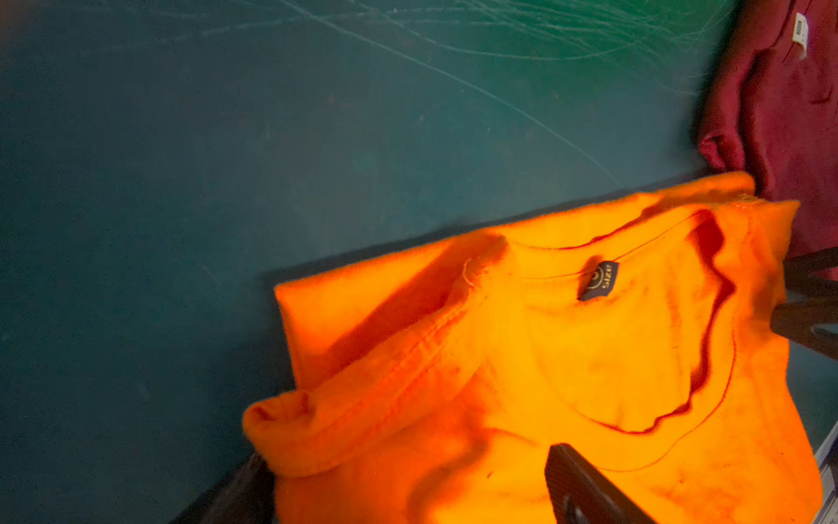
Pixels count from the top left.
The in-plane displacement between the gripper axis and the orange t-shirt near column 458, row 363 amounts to 1.5 cm right and 1.9 cm up.
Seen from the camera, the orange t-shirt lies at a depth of 9.9 cm.
